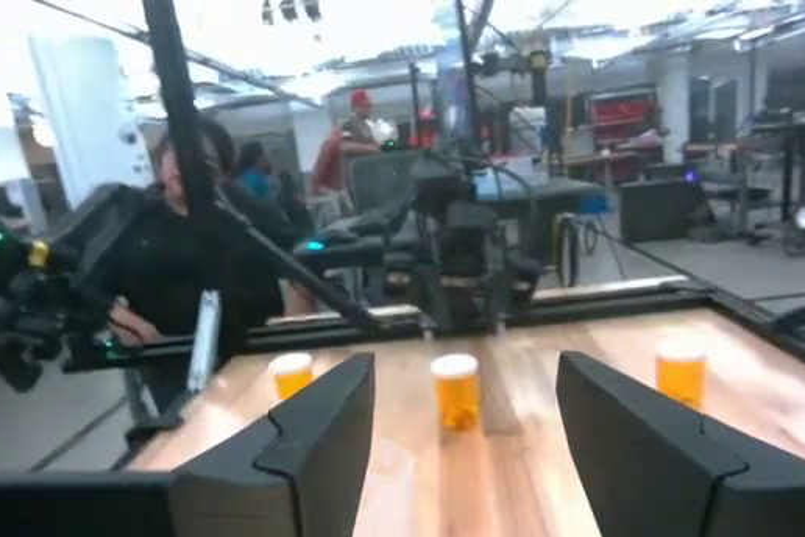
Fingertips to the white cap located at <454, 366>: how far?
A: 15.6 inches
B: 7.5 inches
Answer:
A: 15.6 inches
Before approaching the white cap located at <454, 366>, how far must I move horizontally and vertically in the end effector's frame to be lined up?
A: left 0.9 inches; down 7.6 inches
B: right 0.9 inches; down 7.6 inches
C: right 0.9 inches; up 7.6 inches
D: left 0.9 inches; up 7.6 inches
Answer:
B: right 0.9 inches; down 7.6 inches
